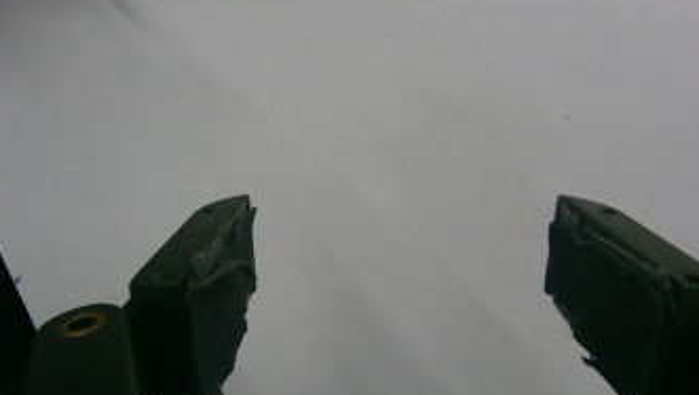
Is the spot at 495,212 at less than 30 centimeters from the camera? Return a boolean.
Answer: true
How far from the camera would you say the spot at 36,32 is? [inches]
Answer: approx. 11 inches
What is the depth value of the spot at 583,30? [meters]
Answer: approx. 0.24 meters
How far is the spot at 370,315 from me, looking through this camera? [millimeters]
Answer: approx. 176 millimeters
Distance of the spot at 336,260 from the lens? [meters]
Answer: approx. 0.19 meters
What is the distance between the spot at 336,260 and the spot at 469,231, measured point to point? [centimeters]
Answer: approx. 6 centimeters
